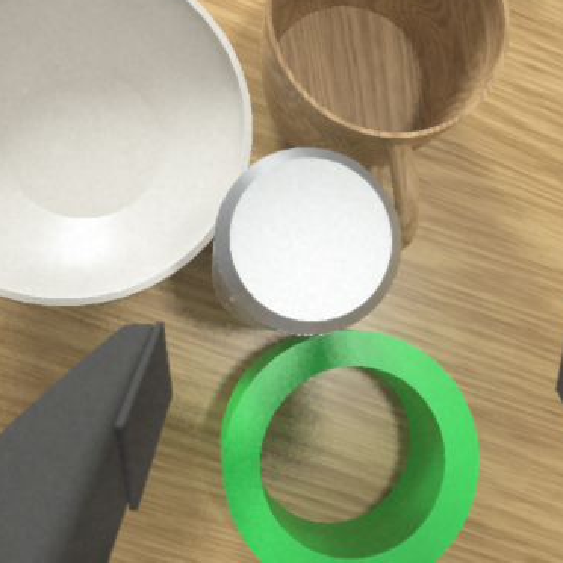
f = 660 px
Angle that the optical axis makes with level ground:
83°
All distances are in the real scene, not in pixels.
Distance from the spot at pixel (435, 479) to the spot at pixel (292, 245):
5.8 inches
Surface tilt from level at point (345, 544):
90°
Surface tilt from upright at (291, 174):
90°
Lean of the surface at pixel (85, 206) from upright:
90°
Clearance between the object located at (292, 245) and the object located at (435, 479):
0.2 inches
